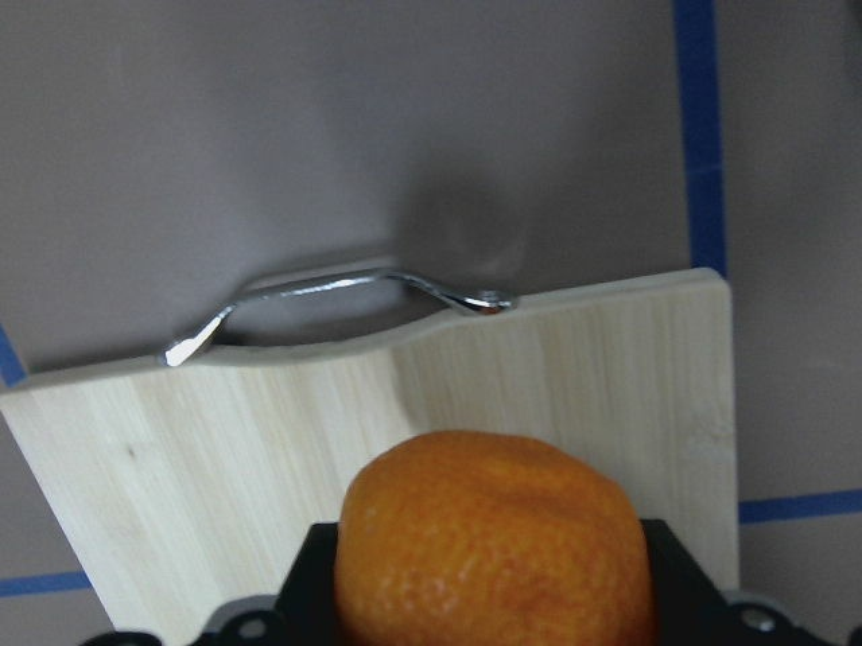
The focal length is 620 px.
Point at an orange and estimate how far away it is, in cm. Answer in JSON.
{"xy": [480, 539], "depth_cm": 11.4}
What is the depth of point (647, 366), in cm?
18.9
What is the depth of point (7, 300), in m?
0.211
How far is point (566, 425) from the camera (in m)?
0.197
